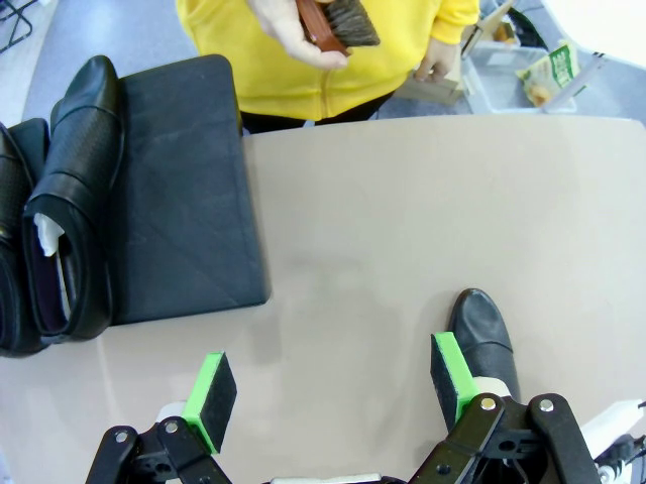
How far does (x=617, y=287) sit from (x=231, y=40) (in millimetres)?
664

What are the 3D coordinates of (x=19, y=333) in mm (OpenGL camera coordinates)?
(-278, -78, -244)

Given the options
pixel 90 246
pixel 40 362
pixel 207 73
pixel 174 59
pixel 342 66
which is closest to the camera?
pixel 90 246

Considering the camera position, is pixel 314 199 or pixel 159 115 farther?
pixel 314 199

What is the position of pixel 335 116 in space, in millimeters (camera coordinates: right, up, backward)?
(20, 230, -616)

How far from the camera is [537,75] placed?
1417mm

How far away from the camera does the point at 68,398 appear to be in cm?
36.3

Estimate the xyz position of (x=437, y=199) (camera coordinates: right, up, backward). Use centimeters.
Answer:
(13.8, 5.9, -43.2)

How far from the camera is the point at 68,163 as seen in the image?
9.72 inches

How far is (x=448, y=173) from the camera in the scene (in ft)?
1.44

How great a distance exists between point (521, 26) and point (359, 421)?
1994 mm

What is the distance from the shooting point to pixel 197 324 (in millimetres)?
392

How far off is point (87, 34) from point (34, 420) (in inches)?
79.61

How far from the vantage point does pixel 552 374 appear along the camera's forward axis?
1.311 feet

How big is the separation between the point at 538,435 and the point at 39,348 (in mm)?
392

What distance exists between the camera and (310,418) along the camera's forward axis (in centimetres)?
38.0

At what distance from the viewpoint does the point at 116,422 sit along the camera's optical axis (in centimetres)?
36.3

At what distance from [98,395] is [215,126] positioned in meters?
0.35

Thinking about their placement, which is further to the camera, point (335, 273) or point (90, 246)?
point (335, 273)

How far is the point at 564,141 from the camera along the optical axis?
0.46 metres

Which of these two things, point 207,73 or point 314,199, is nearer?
point 207,73

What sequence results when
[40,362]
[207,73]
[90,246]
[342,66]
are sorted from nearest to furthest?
[90,246], [342,66], [207,73], [40,362]

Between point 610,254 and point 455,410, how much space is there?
51.8 cm
